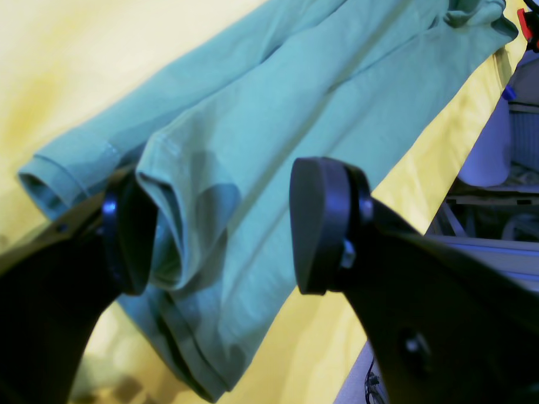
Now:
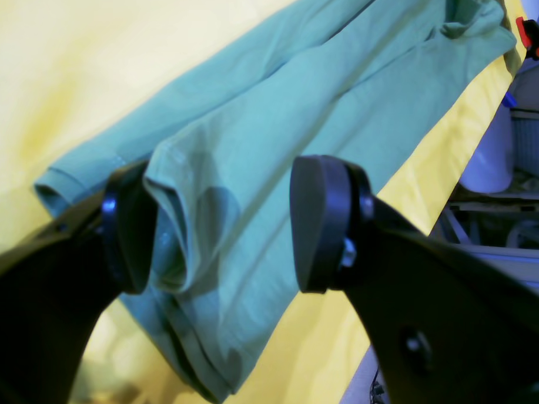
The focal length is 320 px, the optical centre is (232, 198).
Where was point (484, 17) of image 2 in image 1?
[486, 7]
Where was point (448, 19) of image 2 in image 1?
[451, 6]
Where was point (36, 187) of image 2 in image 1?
[21, 175]
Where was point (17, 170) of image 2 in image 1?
[3, 158]
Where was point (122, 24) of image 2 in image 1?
[114, 5]
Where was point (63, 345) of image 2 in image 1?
on the gripper
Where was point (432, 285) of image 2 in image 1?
on the gripper
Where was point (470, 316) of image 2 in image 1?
on the gripper
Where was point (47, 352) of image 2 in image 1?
on the gripper
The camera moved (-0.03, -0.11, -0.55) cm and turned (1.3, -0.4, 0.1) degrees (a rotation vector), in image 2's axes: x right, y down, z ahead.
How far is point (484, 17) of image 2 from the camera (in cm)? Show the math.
In image 1: (486, 7)
Lens distortion: too large to triangulate
Depth ~ 38.4 cm
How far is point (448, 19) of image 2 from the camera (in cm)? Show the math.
In image 1: (451, 6)
Lens distortion: small
With the camera's turn undone = (451, 6) rotated by (-1.3, 0.4, -0.1) degrees = (451, 14)
Disparity in y = 14 - 19 = -5 px, too small to triangulate
Depth ~ 35.5 cm
